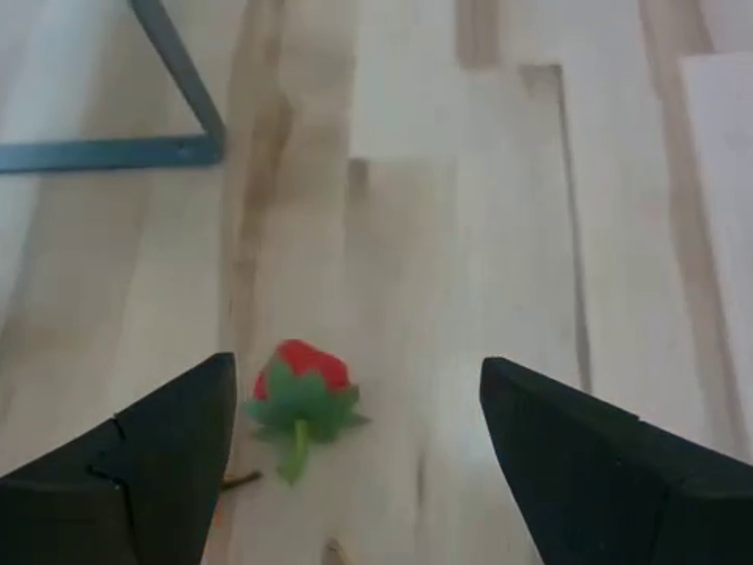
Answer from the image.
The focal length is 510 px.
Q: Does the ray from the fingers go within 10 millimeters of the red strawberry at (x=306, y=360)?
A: No
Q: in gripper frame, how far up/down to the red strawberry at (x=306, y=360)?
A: 21 millimeters down
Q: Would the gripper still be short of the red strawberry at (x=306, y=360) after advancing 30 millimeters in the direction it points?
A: Yes
